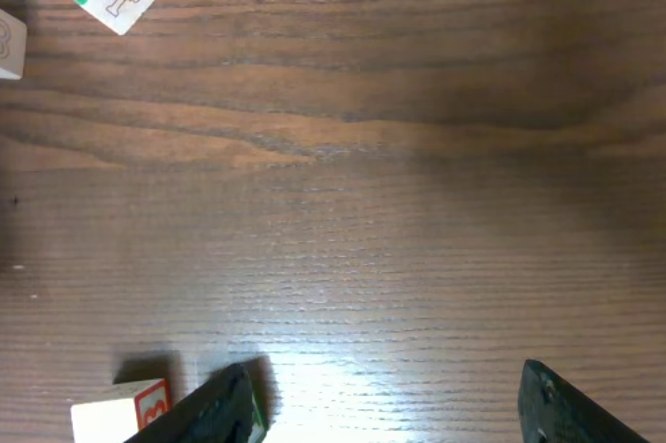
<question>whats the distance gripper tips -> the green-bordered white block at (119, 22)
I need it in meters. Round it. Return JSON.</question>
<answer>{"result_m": 0.24}</answer>
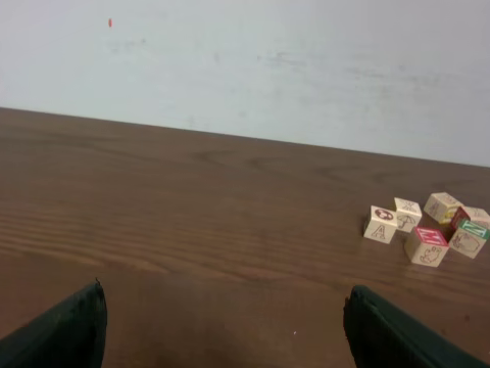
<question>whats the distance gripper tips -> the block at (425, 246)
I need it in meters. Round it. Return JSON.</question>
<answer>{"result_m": 0.34}</answer>
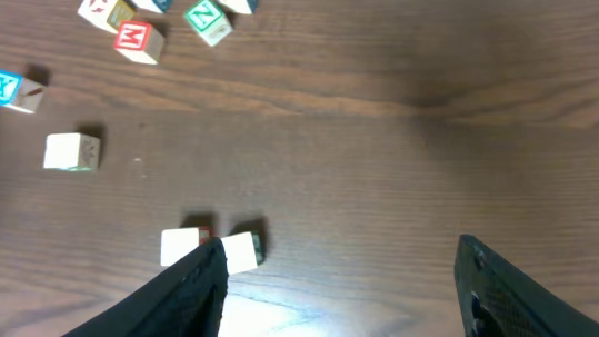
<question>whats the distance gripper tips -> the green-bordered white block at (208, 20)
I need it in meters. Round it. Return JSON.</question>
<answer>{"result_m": 0.32}</answer>
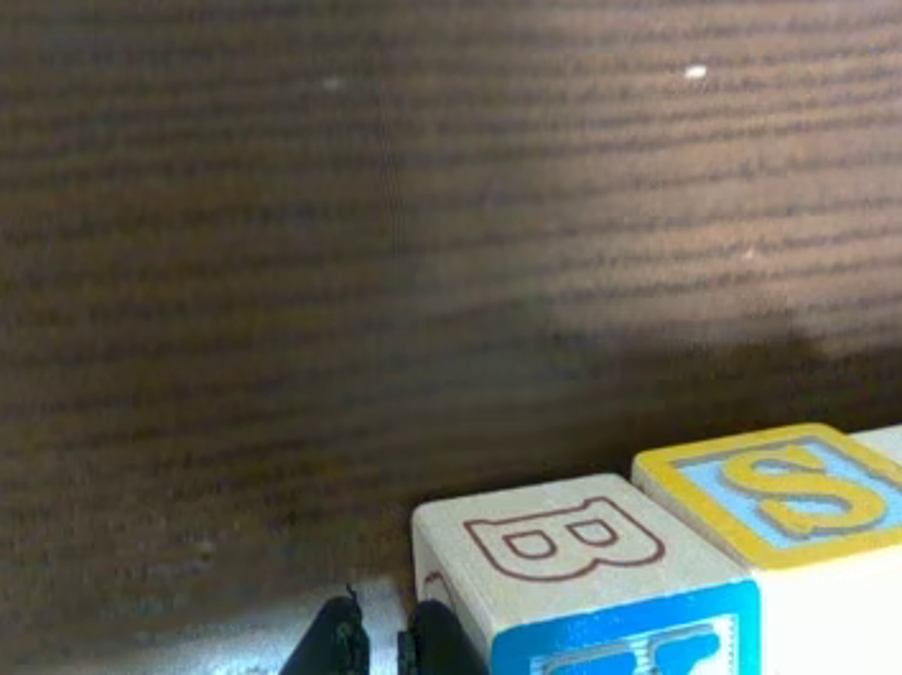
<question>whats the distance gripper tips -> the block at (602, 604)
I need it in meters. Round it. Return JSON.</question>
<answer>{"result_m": 0.03}</answer>
